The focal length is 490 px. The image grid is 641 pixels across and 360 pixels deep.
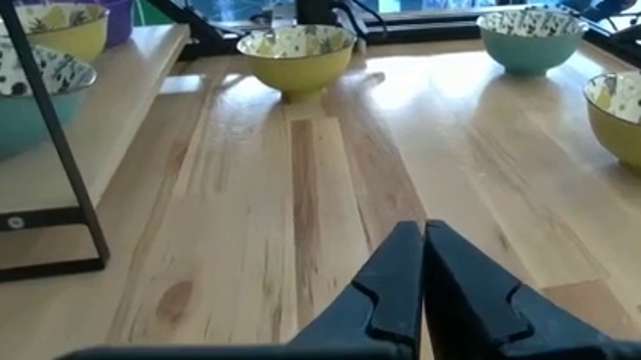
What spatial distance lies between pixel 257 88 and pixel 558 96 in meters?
0.32

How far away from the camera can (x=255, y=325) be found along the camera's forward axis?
0.26 m

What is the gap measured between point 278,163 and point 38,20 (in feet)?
0.95

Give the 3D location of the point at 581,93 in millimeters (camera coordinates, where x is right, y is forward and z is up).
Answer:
(270, 482, 90)

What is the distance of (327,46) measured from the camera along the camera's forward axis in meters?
0.55

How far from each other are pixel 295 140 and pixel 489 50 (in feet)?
0.84

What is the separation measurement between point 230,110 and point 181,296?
0.26 metres

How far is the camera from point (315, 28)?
1.847ft

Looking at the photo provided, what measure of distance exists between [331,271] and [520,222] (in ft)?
0.42

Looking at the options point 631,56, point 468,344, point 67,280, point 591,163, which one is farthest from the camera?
point 631,56

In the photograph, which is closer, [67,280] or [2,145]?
[67,280]

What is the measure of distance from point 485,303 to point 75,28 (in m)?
0.42

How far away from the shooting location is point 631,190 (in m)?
0.33

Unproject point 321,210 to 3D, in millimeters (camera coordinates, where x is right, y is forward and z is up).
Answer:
(2, 345, -21)

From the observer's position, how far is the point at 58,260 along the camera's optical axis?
0.31 m

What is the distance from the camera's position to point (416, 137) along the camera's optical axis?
0.43 meters

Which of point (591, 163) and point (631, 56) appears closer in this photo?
point (591, 163)

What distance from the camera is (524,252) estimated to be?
0.943 feet

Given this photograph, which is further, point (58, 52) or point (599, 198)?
point (58, 52)

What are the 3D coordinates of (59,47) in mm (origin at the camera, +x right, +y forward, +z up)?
(-200, 402, 103)

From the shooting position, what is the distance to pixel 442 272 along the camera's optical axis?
0.262ft

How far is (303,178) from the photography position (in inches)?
15.06

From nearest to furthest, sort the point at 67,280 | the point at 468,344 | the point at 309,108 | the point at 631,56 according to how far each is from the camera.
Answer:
the point at 468,344 → the point at 67,280 → the point at 309,108 → the point at 631,56
